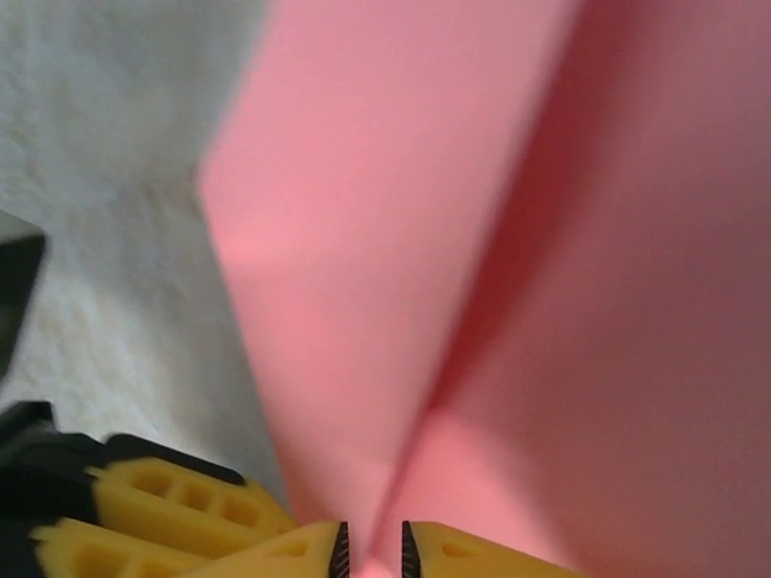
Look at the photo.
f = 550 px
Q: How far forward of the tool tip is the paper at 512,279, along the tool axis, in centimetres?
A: ~2.3 centimetres
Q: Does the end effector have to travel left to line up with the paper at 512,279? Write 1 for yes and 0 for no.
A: 0
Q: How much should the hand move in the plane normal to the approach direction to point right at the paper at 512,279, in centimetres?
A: 2.4 centimetres right / 4.0 centimetres up
